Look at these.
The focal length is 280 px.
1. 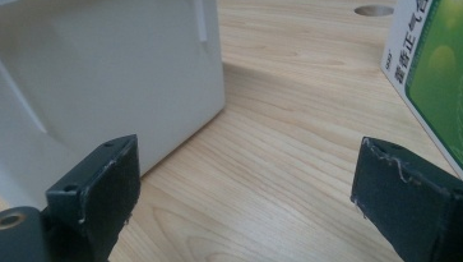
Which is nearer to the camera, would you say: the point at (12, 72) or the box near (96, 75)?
the point at (12, 72)
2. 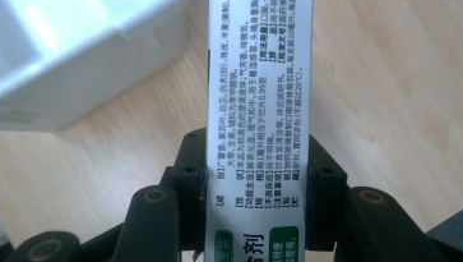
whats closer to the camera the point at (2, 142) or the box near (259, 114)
the box near (259, 114)
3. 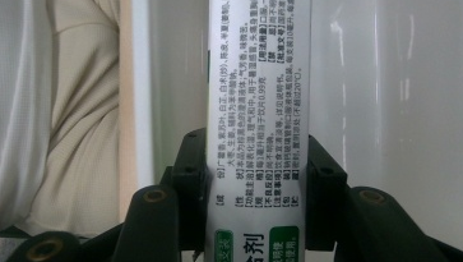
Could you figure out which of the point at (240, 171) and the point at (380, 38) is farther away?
the point at (380, 38)
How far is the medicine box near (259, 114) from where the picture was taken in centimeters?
8.0 centimeters
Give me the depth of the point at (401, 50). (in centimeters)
24.3 centimeters
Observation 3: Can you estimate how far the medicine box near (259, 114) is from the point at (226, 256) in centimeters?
4.2 centimeters
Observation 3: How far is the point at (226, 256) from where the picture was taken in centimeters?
7.9 centimeters
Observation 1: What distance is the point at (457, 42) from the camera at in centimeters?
16.0 centimeters
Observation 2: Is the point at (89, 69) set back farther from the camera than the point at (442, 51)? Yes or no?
no
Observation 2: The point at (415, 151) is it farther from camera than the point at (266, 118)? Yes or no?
yes
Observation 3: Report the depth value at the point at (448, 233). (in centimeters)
24.1 centimeters
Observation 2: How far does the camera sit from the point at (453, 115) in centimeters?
29.6 centimeters
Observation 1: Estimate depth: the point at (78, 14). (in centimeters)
11.1 centimeters
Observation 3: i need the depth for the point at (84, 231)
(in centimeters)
29.1 centimeters
